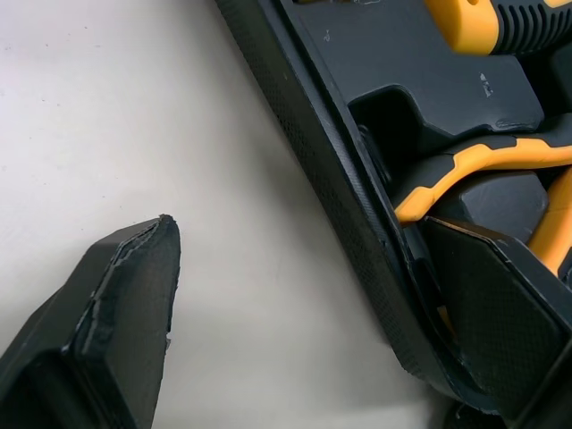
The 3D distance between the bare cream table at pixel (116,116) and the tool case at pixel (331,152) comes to 0.064 m.
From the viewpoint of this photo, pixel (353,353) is 0.107 m away.
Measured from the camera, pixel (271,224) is 0.106 m away.
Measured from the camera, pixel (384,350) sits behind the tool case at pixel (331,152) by 0.022 m.
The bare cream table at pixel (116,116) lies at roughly 0.103 m from the camera.
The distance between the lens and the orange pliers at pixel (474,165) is 0.103 m.
